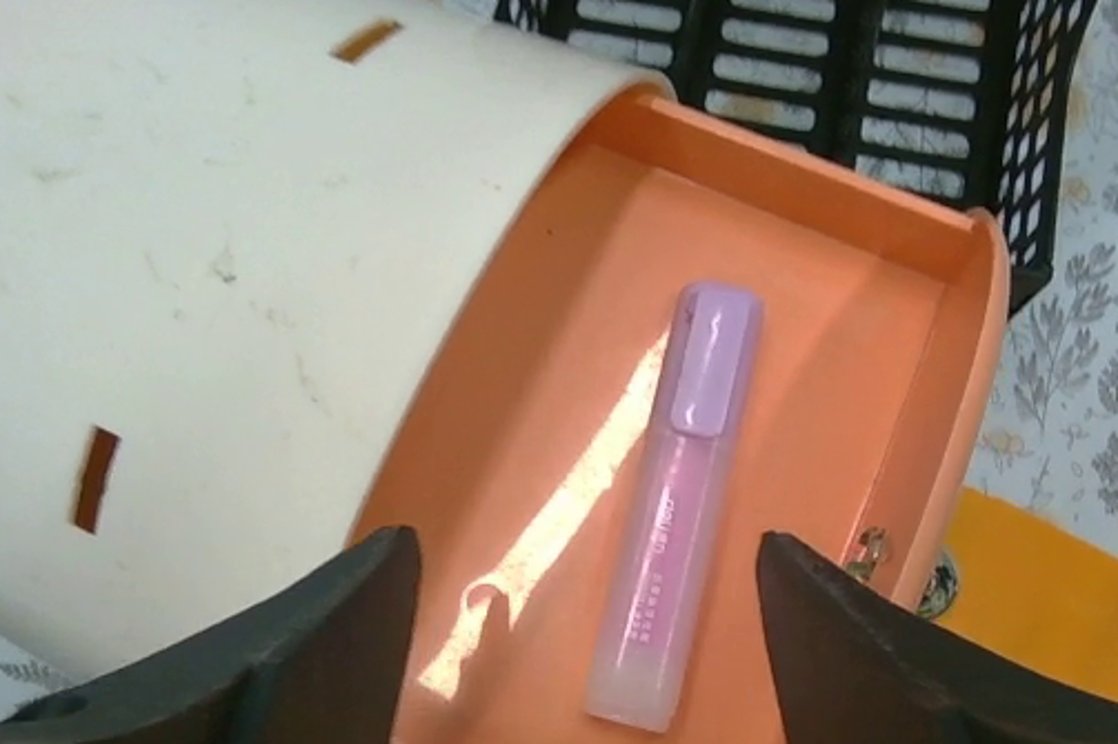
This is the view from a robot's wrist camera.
In the real world, how wide is the lilac highlighter, in cm? Number only.
2.1
Estimate the camera's range to the lilac highlighter. (in cm) Number only.
21.9
How long would a straight line from the lilac highlighter at (672, 509) to the drawer at (567, 638) be, in cm? Number only.
4.3
What's the biggest dimension of the lilac highlighter, in cm? Number only.
11.6
